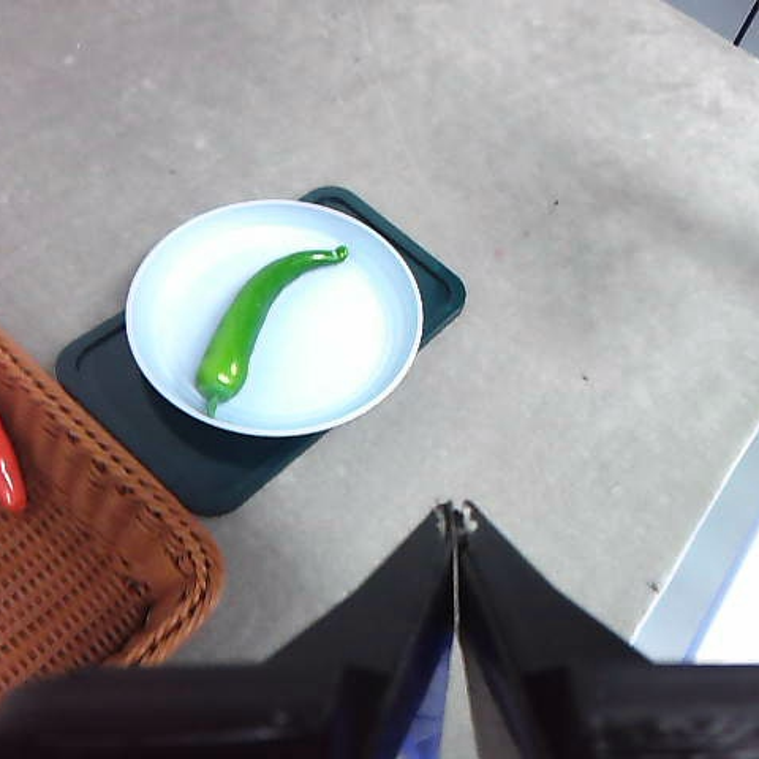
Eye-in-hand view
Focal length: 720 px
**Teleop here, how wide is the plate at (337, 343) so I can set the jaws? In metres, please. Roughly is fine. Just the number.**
0.20

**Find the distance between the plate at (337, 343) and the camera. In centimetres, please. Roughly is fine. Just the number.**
53

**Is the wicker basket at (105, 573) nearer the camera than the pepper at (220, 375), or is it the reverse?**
wicker basket

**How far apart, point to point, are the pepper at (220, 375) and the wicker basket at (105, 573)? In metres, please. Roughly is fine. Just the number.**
0.14

